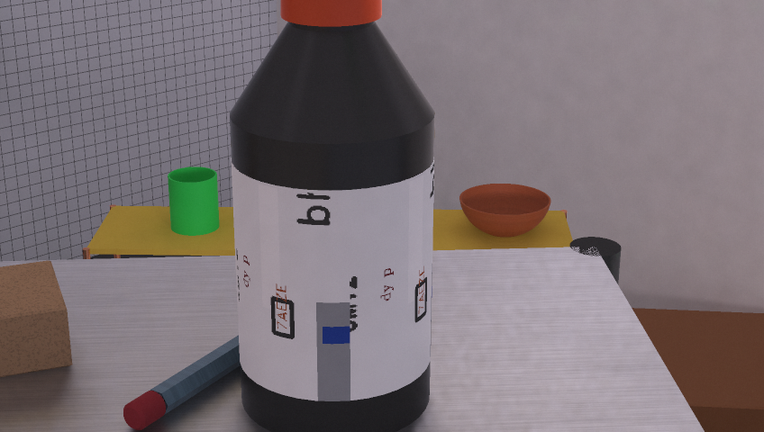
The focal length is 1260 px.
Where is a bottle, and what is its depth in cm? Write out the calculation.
Location: (333, 227)
Edge pixels: (233, 216), (432, 216)
Size in pixels = 432 − 233 = 199 px
Real size ≈ 6.1 cm
Depth = focal length × real size ÷ size in pixels = 1260 × 6.1 ÷ 199 = 38.6 cm
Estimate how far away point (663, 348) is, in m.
3.01
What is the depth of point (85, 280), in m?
0.51
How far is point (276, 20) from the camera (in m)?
4.51
